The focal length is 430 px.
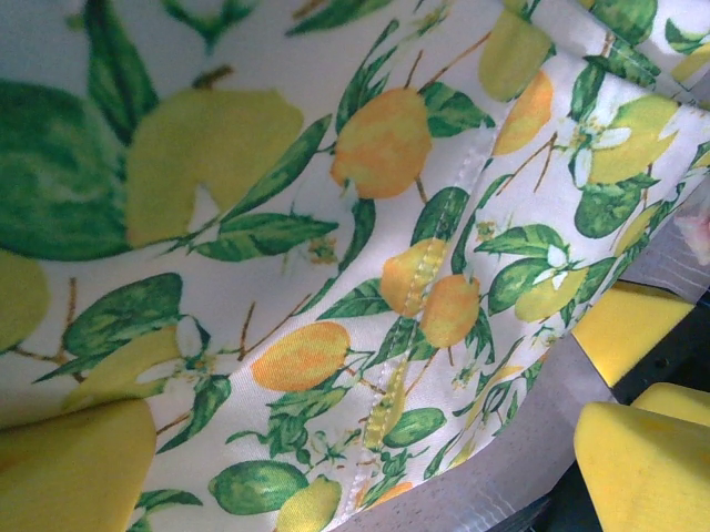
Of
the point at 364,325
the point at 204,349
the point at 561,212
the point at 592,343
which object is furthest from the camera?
the point at 592,343

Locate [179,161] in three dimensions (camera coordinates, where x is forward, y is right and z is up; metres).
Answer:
(0.073, -0.030, 0.018)

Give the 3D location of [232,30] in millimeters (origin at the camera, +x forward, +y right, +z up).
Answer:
(67, -19, 37)

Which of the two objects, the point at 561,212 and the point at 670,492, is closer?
the point at 670,492

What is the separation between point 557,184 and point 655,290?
134 millimetres

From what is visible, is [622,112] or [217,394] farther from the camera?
[622,112]

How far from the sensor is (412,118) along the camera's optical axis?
9.4 cm

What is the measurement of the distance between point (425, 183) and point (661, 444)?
2.68 inches

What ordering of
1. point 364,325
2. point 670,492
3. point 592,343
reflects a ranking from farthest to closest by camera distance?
point 592,343, point 364,325, point 670,492

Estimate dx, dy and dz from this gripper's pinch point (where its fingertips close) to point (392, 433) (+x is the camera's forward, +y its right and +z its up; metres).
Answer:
(0.045, 0.011, -0.020)

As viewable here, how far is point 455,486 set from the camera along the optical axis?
0.30 metres

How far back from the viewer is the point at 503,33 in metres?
0.10

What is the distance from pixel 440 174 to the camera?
105 millimetres

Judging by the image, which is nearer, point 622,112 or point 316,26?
point 316,26

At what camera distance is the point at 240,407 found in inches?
4.10

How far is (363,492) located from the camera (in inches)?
5.64

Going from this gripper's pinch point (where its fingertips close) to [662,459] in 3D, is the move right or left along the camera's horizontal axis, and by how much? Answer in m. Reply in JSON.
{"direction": "right", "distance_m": 0.047}

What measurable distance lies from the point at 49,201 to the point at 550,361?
0.966 ft

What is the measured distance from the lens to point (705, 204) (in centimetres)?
32.7

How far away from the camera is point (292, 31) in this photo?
7.3 cm

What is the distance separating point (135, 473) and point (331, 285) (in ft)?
0.19

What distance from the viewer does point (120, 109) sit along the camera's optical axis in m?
0.06

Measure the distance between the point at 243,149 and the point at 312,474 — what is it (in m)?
0.10

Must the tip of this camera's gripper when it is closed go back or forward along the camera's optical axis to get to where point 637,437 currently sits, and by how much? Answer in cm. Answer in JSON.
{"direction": "back", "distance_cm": 2.0}

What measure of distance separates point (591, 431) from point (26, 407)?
10.8cm

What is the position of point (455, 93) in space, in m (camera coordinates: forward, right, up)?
(0.096, 0.022, 0.038)

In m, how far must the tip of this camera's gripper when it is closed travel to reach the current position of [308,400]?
0.03
